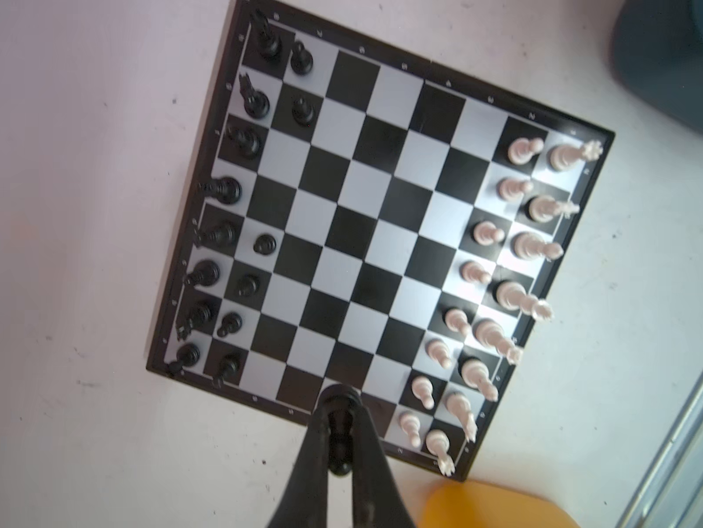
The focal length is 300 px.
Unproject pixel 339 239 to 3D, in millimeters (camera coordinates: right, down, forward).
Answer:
(-10, -18, 225)

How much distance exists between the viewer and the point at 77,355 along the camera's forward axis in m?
0.251

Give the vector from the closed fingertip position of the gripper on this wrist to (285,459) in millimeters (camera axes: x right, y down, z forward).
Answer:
(-55, 118, 176)

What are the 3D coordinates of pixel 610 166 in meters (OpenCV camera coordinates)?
(0.201, -0.072, 0.240)

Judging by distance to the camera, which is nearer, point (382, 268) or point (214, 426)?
point (382, 268)

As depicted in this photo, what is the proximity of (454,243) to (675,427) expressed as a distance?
257mm

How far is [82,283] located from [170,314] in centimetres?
8.9

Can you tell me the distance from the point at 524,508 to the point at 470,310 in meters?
0.161

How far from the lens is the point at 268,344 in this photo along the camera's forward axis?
23.6cm

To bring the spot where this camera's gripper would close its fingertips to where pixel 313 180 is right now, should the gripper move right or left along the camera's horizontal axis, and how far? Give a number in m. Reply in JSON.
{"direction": "left", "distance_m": 0.023}

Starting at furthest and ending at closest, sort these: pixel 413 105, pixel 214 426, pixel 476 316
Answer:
pixel 214 426
pixel 476 316
pixel 413 105

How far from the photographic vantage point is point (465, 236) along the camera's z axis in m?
0.227

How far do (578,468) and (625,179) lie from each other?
0.236 meters

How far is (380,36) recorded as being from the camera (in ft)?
0.722

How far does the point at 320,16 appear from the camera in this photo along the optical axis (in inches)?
8.01

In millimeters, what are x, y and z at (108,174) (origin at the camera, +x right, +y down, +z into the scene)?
(-199, -68, 229)

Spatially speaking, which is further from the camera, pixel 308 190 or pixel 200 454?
pixel 200 454

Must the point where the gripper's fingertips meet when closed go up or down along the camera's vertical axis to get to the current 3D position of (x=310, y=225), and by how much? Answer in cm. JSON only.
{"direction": "up", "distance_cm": 7.7}

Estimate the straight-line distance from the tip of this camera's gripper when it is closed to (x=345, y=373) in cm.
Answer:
15.0

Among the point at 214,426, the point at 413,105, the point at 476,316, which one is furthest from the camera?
the point at 214,426

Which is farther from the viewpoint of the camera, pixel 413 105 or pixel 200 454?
pixel 200 454

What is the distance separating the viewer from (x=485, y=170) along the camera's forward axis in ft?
0.724

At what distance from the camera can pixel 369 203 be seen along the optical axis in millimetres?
222

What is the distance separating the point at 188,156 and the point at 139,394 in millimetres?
201

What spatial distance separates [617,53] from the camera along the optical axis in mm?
218

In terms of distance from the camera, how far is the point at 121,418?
26.1cm

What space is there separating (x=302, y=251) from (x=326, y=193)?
0.146 ft
